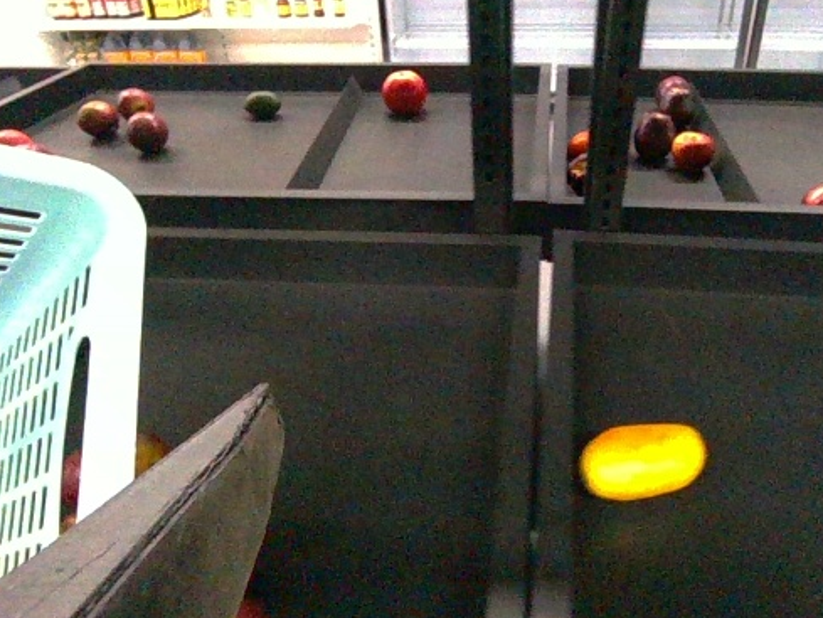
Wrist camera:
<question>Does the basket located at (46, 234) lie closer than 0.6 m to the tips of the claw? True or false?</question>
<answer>true</answer>
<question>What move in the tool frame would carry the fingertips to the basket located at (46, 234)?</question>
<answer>0.239 m left, 0.096 m down, 0.228 m forward</answer>
